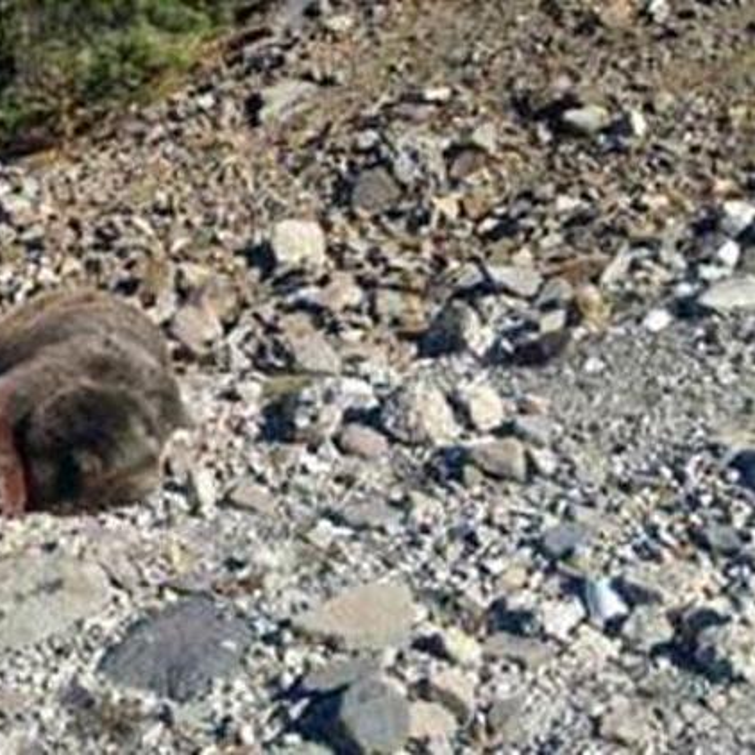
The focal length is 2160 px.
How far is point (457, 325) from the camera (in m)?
7.025
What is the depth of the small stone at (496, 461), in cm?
593.0
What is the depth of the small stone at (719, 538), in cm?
537.5
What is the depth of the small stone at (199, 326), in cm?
747.7
